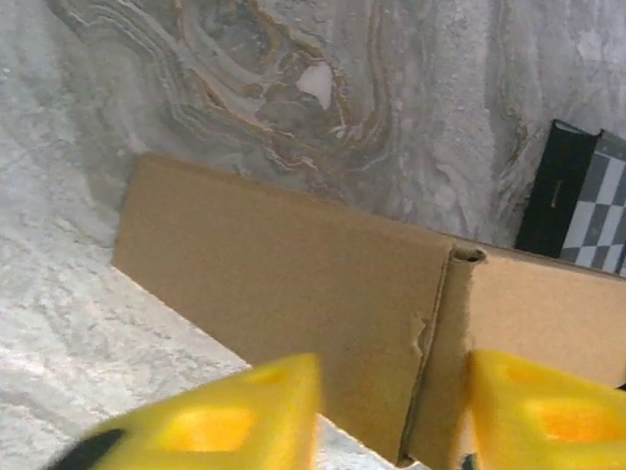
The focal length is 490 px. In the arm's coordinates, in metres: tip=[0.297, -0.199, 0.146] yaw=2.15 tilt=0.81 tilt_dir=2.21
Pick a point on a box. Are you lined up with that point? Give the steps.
Box: at (275, 270)
Where the gripper would land, going straight down: (389, 377)
Offset right in the image ≈ 0.000 m
Offset up in the image ≈ 0.007 m
Image right, in the arm's axes = (cos(yaw), sin(yaw)) = (cos(2.15), sin(2.15)) = (-0.547, 0.837)
Image up, in the arm's axes = (-sin(yaw), cos(yaw)) = (-0.837, -0.547)
Move = offset right × image right + offset up × image up = 0.000 × (-0.547, 0.837) + 0.007 × (-0.837, -0.547) = (-0.006, -0.004) m
New position = tip + move = (0.297, -0.199) + (-0.006, -0.004) = (0.291, -0.203) m
Distance to move = √((-0.006)² + (-0.004)²) = 0.007 m
Lined up (within 0.02 m)? 0.007 < 0.02, so yes
